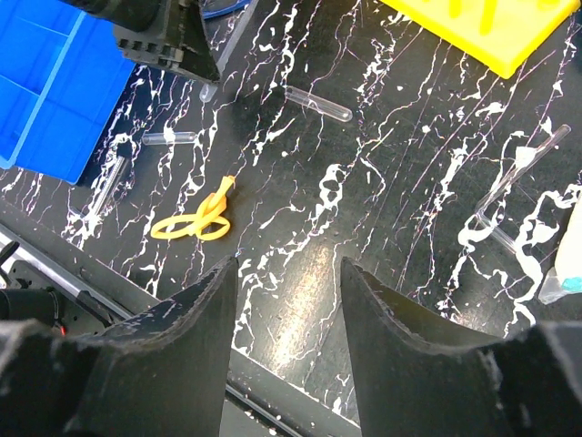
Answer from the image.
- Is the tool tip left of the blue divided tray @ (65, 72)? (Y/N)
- N
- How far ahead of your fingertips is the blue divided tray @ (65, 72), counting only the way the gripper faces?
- around 31 cm
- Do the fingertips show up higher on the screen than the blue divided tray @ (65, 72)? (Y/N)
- N
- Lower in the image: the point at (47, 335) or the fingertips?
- the point at (47, 335)
